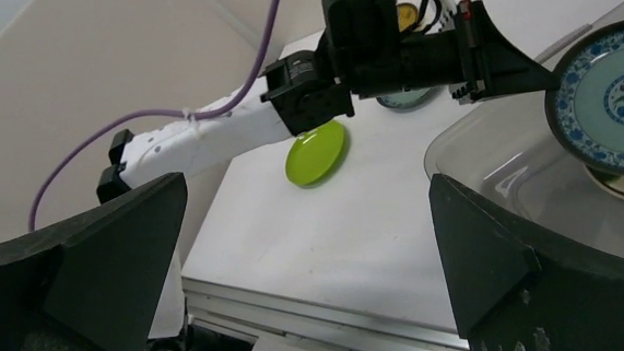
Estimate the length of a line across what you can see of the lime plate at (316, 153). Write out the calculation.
Physical size ≈ 15.2 cm
Edge pixels: (289, 180), (342, 127)
Size in pixels = sqrt((342 - 289)^2 + (180 - 127)^2) = 75 px
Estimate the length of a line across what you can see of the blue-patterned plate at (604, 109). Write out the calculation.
Physical size ≈ 13.8 cm
Edge pixels: (603, 28), (603, 171)
Size in pixels = 171 - 28 = 143 px
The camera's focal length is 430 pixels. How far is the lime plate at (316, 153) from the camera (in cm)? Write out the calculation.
Depth = focal length * physical size / size in pixels = 430 * 15.2 / 75 = 87.1 cm
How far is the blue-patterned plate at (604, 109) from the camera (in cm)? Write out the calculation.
Depth = focal length * physical size / size in pixels = 430 * 13.8 / 143 = 41.5 cm
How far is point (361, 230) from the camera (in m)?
0.679
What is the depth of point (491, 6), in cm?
77.5
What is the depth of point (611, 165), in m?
0.410
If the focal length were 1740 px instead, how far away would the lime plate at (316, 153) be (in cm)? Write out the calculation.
Depth = focal length * physical size / size in pixels = 1740 * 15.2 / 75 = 352.6 cm
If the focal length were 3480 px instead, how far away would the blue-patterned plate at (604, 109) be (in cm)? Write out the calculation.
Depth = focal length * physical size / size in pixels = 3480 * 13.8 / 143 = 335.8 cm
